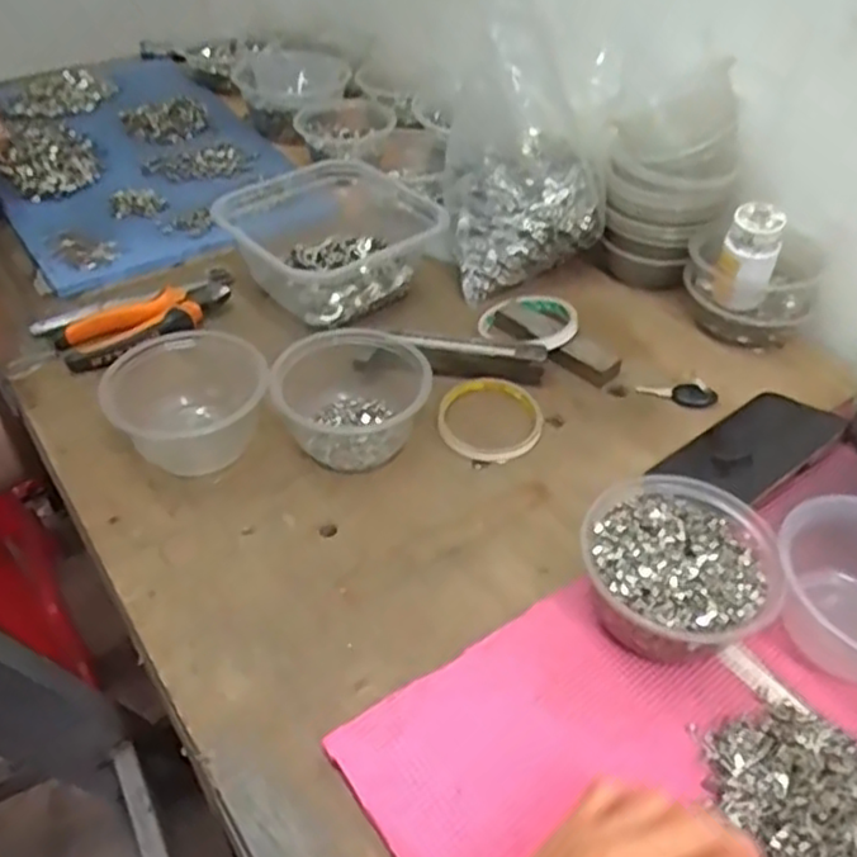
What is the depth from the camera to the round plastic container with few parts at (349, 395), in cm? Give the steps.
Opposite edges: (268, 387), (432, 387)
Actual size across the view ≈ 12.6 cm
Apparent size = 432 − 268 = 164 px
Focal length ≈ 810 px
Depth = focal length × actual size ÷ apparent size = 810 × 12.6 ÷ 164 = 62.2 cm
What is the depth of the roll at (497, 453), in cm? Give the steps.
Opposite edges: (436, 420), (543, 420)
Actual size across the view ≈ 8.6 cm
Apparent size = 543 − 436 = 107 px
Depth = focal length × actual size ÷ apparent size = 810 × 8.6 ÷ 107 = 65.1 cm
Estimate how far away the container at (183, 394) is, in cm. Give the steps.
Opposite edges: (97, 390), (266, 390)
Actual size across the view ≈ 12.5 cm
Apparent size = 266 − 97 = 169 px
Depth = focal length × actual size ÷ apparent size = 810 × 12.5 ÷ 169 = 59.9 cm
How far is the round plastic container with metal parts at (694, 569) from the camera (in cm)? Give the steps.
Opposite edges: (584, 567), (782, 569)
Actual size across the view ≈ 12.0 cm
Apparent size = √((782 − 584)² + (569 − 567)²) = 198 px
Depth = focal length × actual size ÷ apparent size = 810 × 12.0 ÷ 198 = 49.1 cm
